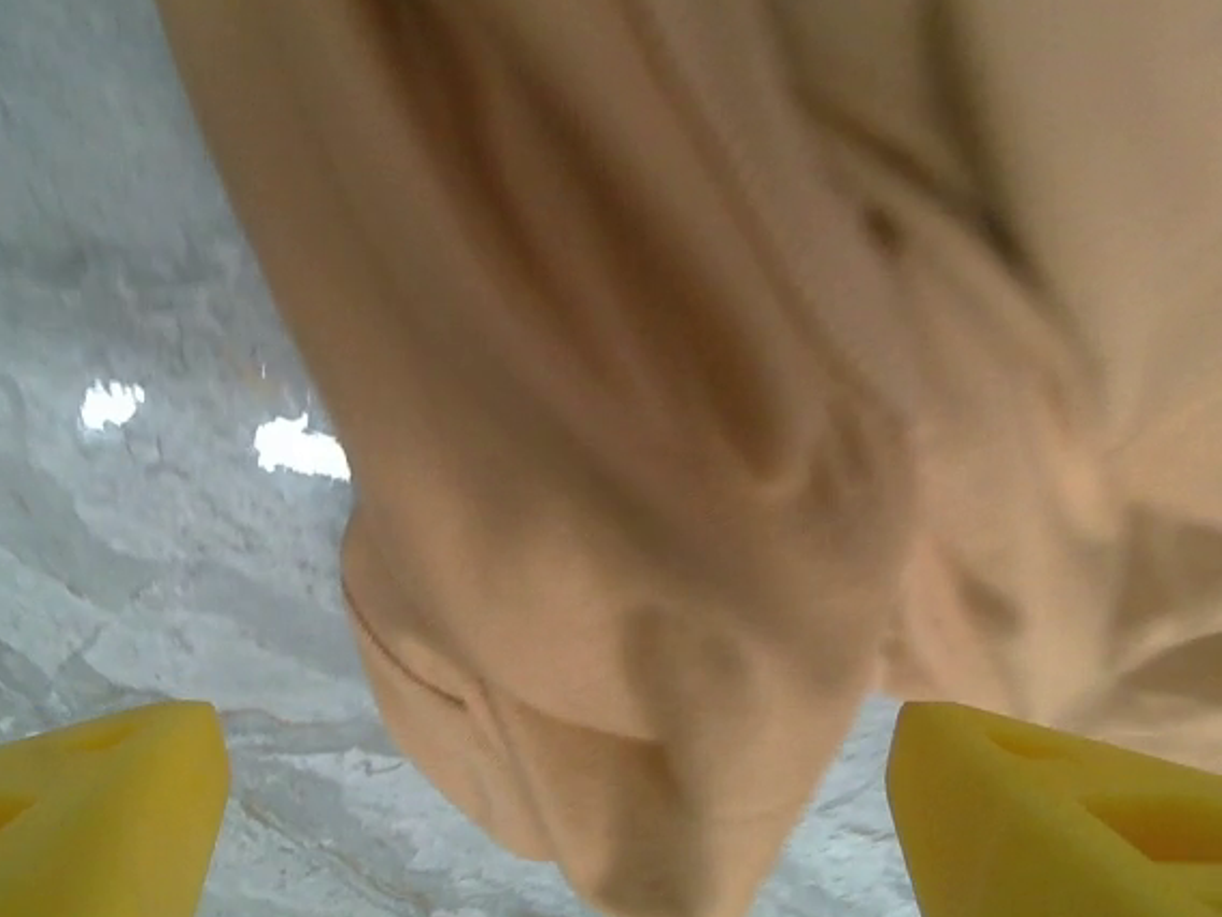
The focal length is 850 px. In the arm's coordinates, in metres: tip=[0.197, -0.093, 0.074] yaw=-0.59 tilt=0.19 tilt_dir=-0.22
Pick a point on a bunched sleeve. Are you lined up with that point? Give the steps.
Bunched sleeve: at (663, 562)
Spot straight below the gripper: (508, 559)
Gap right in the picture ≈ 0.023 m
Gap up in the picture ≈ 0.000 m
Picture right, in the arm's axes = (cos(yaw), sin(yaw)) = (cos(-0.59), sin(-0.59)) = (0.831, -0.556)
Picture up, in the arm's axes = (-sin(yaw), cos(yaw)) = (0.556, 0.831)
Move = gap right × picture right + gap up × picture up = 0.023 × (0.831, -0.556) + 0.000 × (0.556, 0.831) = (0.019, -0.013) m
New position = tip + move = (0.197, -0.093) + (0.019, -0.013) = (0.216, -0.106) m
Distance to move = √(0.019² + (-0.013)²) = 0.023 m
Lined up (within 0.02 m)? 0.023 ≥ 0.02, so no
